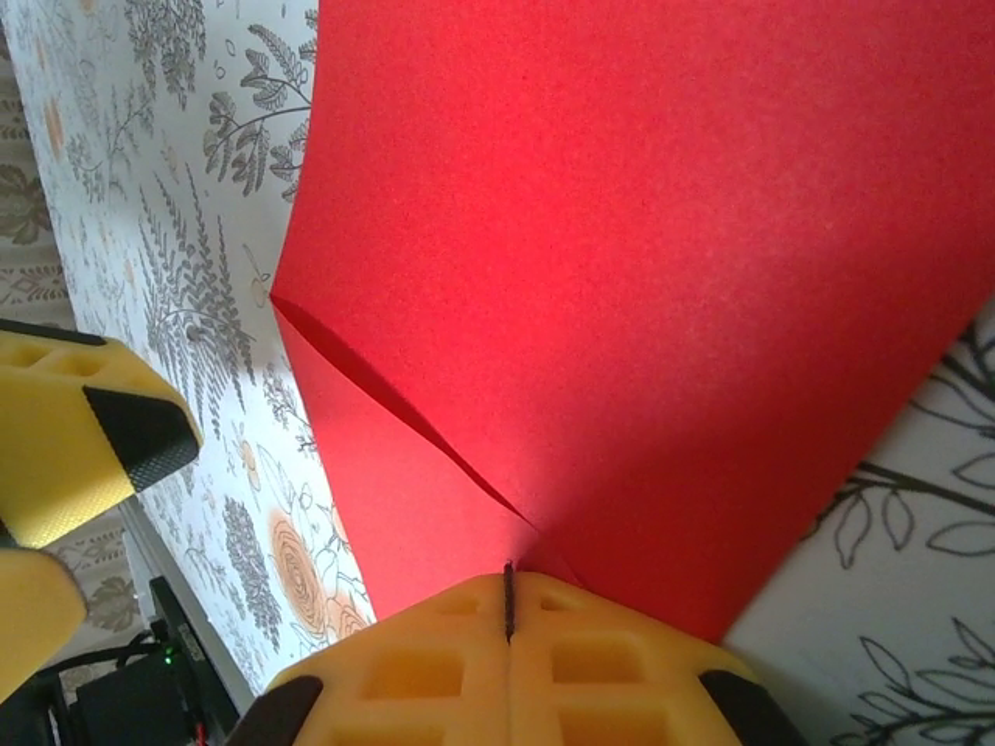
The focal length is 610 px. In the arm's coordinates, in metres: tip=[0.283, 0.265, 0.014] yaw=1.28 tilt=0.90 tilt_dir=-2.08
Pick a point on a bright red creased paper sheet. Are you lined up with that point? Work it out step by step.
Bright red creased paper sheet: pixel (627, 264)
Going straight down, the gripper lands at: (522, 596)
Offset right in the image ≈ 0.020 m
Offset up in the image ≈ 0.053 m
Image right, in the arm's axes = (cos(yaw), sin(yaw)) = (cos(1.28), sin(1.28)) = (0.287, 0.958)
Image up, in the arm's axes = (-sin(yaw), cos(yaw)) = (-0.958, 0.287)
Move = offset right × image right + offset up × image up = 0.020 × (0.287, 0.958) + 0.053 × (-0.958, 0.287) = (-0.045, 0.034) m
Goal = tip + move = (0.283, 0.265) + (-0.045, 0.034) = (0.238, 0.299) m
Distance to move = √((-0.045)² + 0.034²) = 0.056 m
Lined up (within 0.02 m)? 0.056 ≥ 0.02, so no
